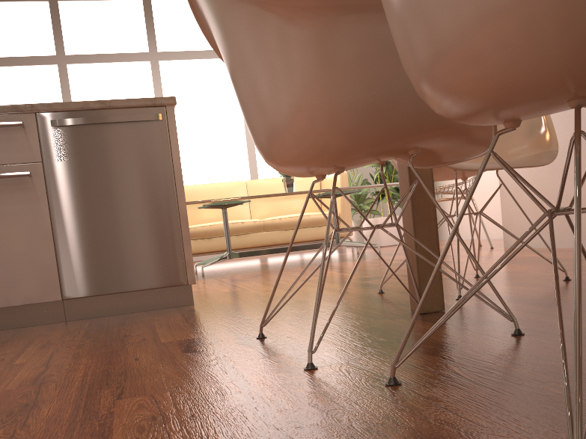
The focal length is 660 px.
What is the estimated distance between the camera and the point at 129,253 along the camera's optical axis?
2.82m

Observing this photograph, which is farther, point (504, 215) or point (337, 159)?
point (504, 215)

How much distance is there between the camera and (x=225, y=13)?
146cm

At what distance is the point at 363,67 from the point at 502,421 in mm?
770

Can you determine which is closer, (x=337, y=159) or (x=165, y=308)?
(x=337, y=159)

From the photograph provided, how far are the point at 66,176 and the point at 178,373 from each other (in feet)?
5.28

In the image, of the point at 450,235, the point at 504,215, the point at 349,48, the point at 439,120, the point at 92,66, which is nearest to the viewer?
the point at 450,235

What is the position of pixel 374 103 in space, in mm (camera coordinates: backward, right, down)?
(-1377, 167, -234)

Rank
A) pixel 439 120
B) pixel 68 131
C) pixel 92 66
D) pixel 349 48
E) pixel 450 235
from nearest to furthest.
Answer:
pixel 450 235 < pixel 349 48 < pixel 439 120 < pixel 68 131 < pixel 92 66

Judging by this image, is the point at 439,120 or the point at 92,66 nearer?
the point at 439,120

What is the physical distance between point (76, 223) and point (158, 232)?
332mm

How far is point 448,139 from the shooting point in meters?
1.51

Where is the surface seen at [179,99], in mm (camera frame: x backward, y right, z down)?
(-8022, -1328, -1396)

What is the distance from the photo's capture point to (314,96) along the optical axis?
1.37m

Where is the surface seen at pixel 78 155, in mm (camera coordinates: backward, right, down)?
(-2792, -885, -261)

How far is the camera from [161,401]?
118cm

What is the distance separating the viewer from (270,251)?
5.43 metres

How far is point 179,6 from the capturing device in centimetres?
807

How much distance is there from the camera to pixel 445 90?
0.91m

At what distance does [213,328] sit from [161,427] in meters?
1.06

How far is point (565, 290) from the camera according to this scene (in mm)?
2067

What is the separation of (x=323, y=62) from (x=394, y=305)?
103 cm

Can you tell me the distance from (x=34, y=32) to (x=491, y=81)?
774 cm
